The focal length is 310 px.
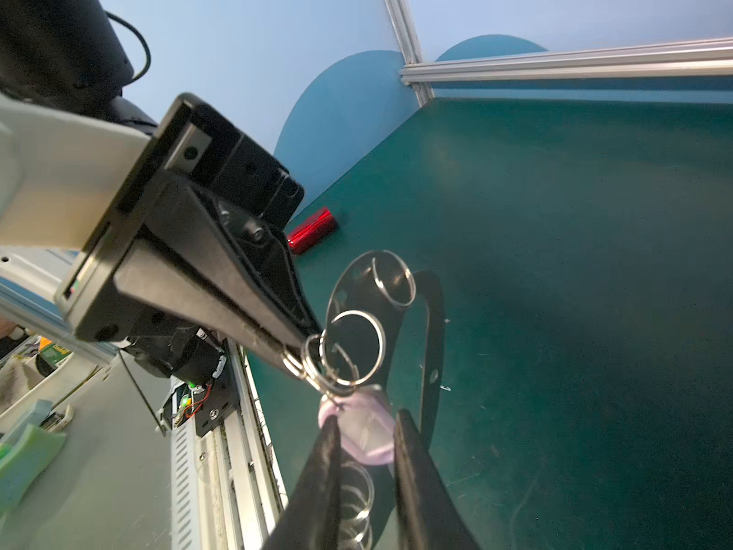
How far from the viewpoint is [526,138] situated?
0.537 metres

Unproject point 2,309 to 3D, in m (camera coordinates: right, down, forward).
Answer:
(-0.696, 0.060, 0.580)

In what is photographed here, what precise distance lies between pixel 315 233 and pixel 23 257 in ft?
1.317

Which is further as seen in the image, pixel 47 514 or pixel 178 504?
pixel 47 514

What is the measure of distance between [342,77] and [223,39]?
0.894ft

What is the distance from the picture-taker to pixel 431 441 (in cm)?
32.1

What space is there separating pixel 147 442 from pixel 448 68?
88.8 centimetres

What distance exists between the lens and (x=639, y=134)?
0.430m

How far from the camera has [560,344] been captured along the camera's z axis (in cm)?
32.0

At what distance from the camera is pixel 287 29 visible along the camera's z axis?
0.634 m

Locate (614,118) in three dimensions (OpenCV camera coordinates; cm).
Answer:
(38.7, -23.0, 47.0)

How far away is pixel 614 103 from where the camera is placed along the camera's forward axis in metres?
0.491

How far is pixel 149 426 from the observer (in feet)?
1.719

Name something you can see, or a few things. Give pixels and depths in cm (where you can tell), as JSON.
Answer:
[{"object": "grey plate", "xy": [435, 324]}, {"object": "red gadget", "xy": [311, 230], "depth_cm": 61.5}]

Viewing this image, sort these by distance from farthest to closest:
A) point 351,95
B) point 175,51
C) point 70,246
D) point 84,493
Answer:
point 351,95, point 175,51, point 84,493, point 70,246

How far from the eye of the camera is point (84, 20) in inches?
4.76

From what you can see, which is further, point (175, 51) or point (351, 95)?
point (351, 95)

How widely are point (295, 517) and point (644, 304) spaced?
1.227 feet
